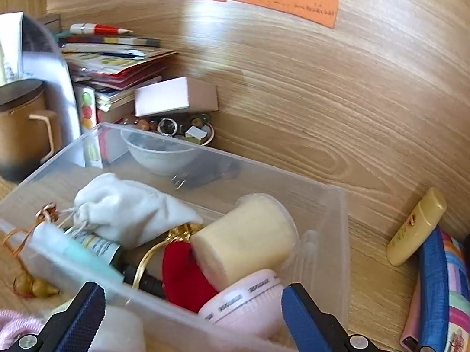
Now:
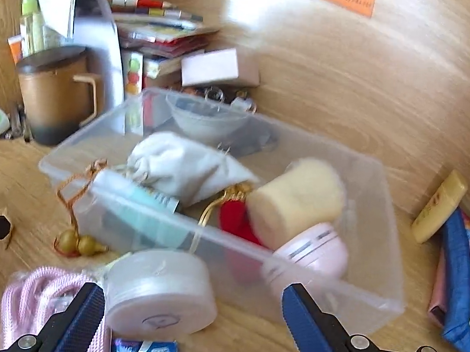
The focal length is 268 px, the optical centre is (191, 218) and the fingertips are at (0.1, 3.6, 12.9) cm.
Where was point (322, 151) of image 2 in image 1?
[280, 178]
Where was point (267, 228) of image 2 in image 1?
[211, 270]
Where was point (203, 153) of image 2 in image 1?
[141, 198]
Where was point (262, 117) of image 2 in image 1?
[214, 148]
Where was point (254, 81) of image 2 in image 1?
[210, 107]
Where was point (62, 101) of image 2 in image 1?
[20, 139]
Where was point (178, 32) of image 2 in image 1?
[128, 62]
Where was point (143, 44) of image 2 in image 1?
[92, 78]
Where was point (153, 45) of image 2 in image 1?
[102, 78]
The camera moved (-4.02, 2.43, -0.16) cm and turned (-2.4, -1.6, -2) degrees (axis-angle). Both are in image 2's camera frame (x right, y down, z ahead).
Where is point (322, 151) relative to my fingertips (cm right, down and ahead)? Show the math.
Same point in image 1: (280, 178)
Lens distortion: too large to triangulate
Depth by eye ≈ 22.9 cm
Right of the camera ≈ 12.5 cm
Down from the camera ≈ -6.5 cm
From the fingertips = (right, down, depth) - fingertips = (12.5, -6.5, 22.9) - (0.1, 3.6, 12.9) = (12.4, -10.1, 10.0) cm
Would closing now pinch that exact spot? no
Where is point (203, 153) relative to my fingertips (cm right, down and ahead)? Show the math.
Same point in image 1: (141, 198)
Lens distortion: small
Without the rotation = (141, 198) rotated by (2.4, 1.6, 2) degrees = (149, 185)
Shift in x = 149 - 203 = -54 px
Pixels from centre = 149 - 191 = -42 px
Depth = (focal length * move right - pixels from centre * move ahead) / shift = (268 * (-4.02) - (-42) * (-0.16)) / (-54) = (-1077.36 - 6.72) / (-54) = -1084.08 / (-54) = 20.1 cm
Right of the camera = (x - centre x) * depth / focal length = (203 - 191) * 20.1 / 268 = 0.9 cm
Down from the camera = (y - centre y) * depth / focal length = (153 - 218) * 20.1 / 268 = -4.9 cm
From the fingertips = (right, down, depth) - fingertips = (0.9, -4.9, 20.1) - (0.1, 3.6, 12.9) = (0.8, -8.5, 7.2) cm
Would closing now pinch that exact spot? no
